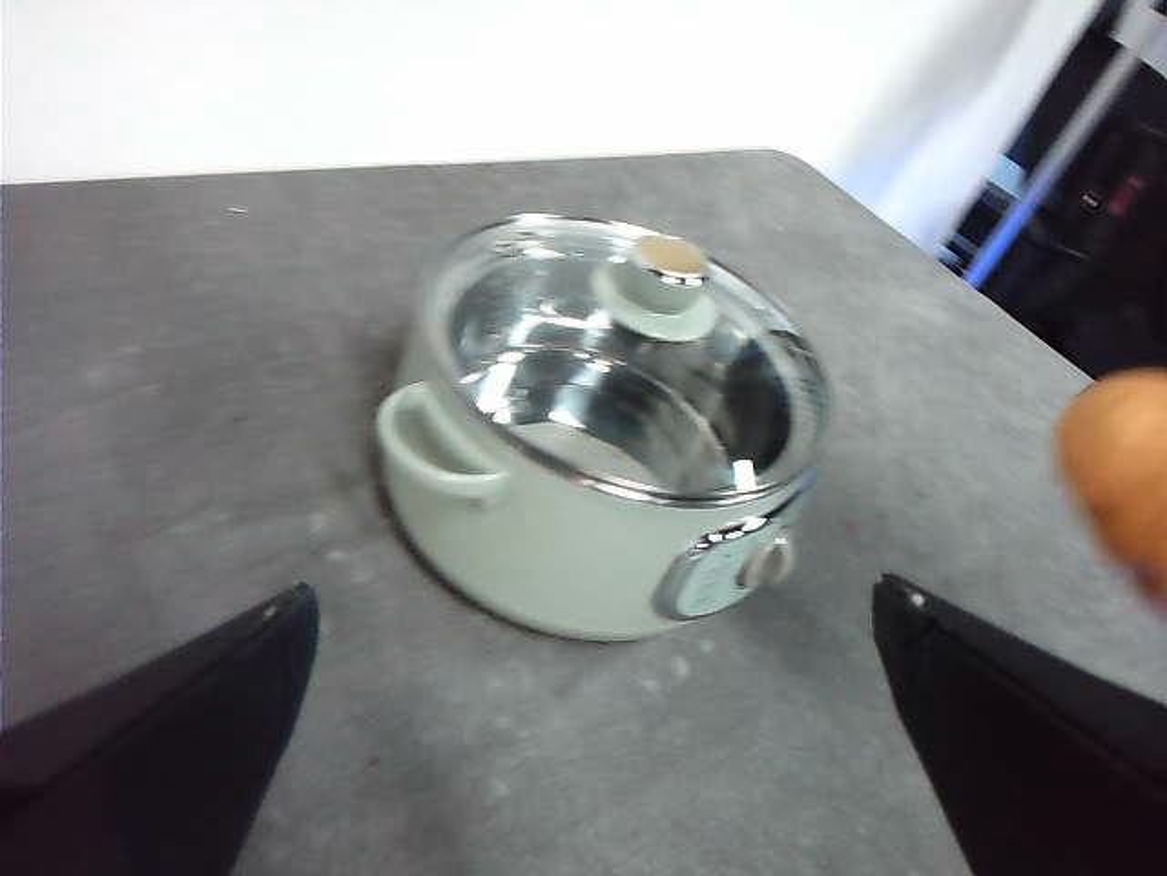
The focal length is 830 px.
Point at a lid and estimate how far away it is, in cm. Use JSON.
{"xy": [666, 387], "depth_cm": 56.9}
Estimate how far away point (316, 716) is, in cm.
40.3
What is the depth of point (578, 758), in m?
0.42
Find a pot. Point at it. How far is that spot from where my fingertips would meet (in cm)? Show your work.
Where the fingertips would meet: pixel (596, 606), depth ≈ 13.3 cm
Pot: pixel (602, 420), depth ≈ 57.4 cm
Ahead = object depth - fingertip depth = 57.4 - 13.3 = 44.1 cm
Right of the fingertips ≈ 0.4 cm
Down from the fingertips ≈ -4.0 cm
Distance = √(ahead² + right² + down²) = √(44.1² + 0.4² + (-4.0)²) = 44.3 cm
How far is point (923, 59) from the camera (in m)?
1.19
